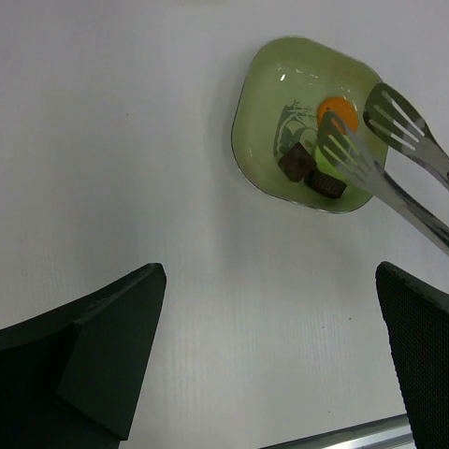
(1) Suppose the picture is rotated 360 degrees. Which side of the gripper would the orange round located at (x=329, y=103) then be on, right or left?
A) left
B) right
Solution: B
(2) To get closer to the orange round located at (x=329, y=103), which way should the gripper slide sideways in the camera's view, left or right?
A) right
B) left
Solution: A
